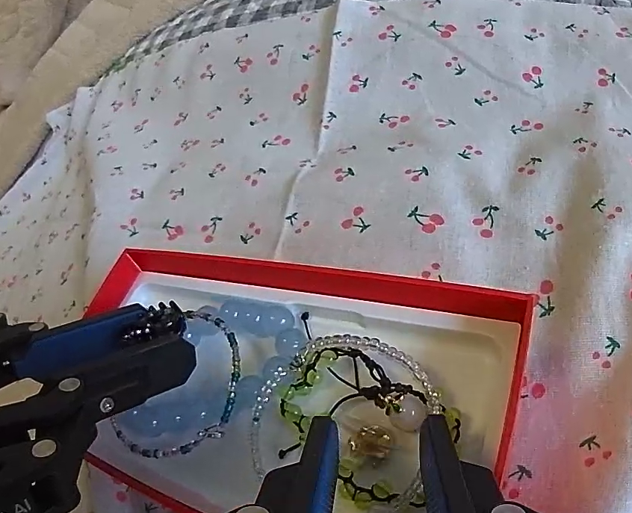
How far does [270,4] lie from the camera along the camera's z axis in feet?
1.207

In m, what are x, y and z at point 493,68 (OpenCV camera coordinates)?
(0.105, -0.120, 0.253)

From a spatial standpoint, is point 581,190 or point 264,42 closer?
point 581,190

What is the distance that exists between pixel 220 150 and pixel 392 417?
0.743ft

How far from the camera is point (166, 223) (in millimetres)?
284

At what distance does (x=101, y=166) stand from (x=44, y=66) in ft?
1.079

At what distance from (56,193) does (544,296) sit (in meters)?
0.446

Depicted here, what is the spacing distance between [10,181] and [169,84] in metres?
0.314

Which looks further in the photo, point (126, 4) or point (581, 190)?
point (126, 4)

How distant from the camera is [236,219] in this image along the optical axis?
0.265m

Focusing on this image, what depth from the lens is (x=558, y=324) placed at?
0.541ft

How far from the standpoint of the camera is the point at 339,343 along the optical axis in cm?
15.2

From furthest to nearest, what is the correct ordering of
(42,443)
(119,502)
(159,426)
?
(119,502) → (159,426) → (42,443)

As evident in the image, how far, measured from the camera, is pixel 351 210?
0.773 feet

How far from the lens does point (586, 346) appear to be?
15.3 cm

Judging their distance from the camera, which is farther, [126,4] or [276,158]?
[126,4]

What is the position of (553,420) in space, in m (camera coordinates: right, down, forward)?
(0.087, 0.059, 0.145)

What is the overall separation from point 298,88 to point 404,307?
8.34 inches

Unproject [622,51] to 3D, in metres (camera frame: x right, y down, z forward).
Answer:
(0.182, -0.136, 0.219)

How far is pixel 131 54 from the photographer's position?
460mm

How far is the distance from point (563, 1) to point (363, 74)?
15.7 cm

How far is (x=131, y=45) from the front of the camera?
473 mm

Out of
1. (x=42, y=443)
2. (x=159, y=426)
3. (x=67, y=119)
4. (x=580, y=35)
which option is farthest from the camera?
(x=67, y=119)
